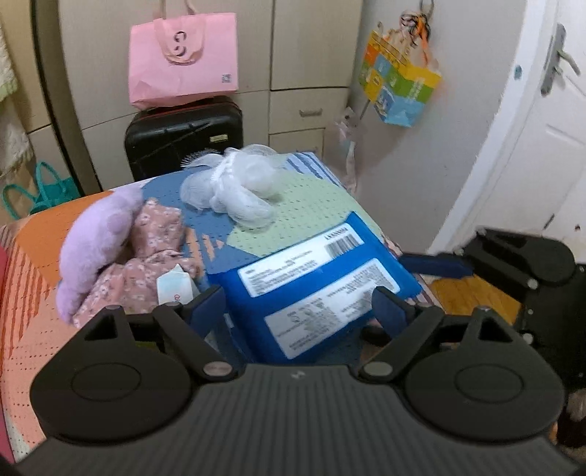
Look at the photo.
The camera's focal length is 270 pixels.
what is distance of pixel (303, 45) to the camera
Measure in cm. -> 80.3 cm
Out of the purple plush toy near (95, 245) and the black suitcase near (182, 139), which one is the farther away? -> the black suitcase
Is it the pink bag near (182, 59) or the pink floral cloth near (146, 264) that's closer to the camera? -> the pink floral cloth
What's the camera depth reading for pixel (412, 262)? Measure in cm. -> 19.0 cm
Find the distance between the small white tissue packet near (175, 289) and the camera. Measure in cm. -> 13.3 cm
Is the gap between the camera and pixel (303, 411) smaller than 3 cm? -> no
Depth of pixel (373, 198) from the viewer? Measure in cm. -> 104.1 cm
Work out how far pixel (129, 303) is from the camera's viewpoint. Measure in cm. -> 13.3 cm
